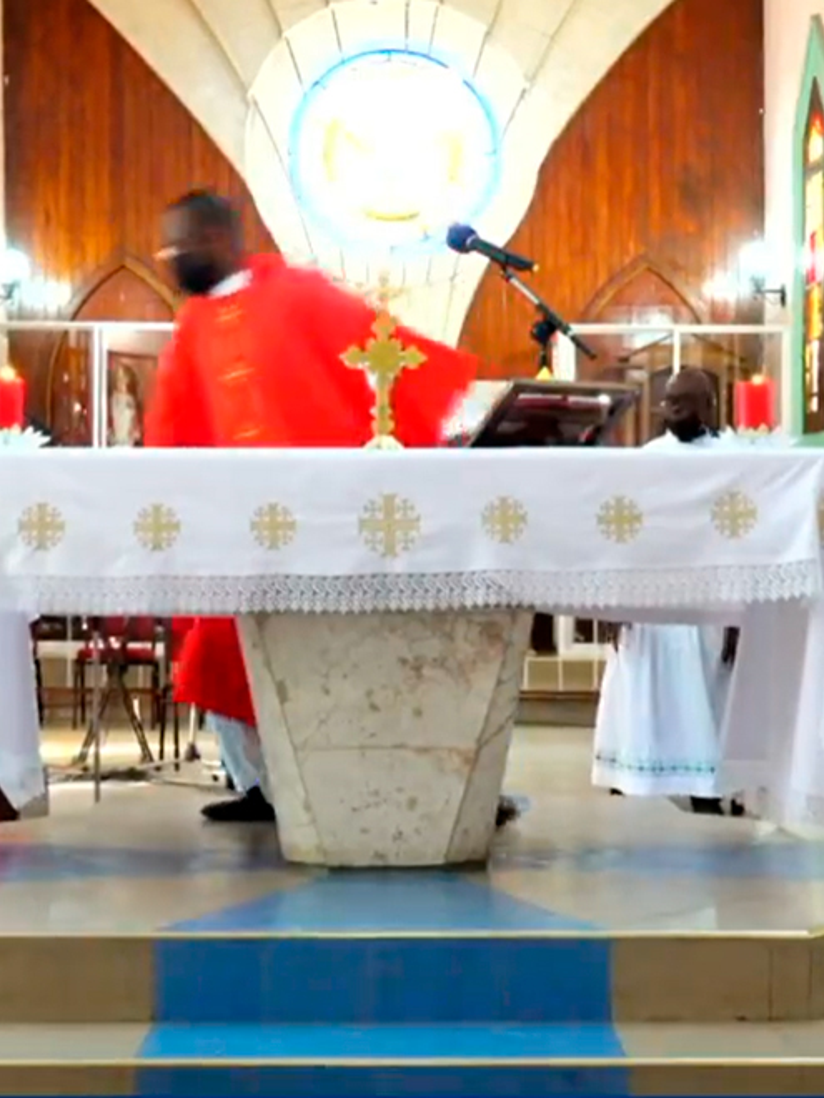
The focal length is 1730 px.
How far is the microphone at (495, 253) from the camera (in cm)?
442.6
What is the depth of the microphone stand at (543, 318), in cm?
477.3
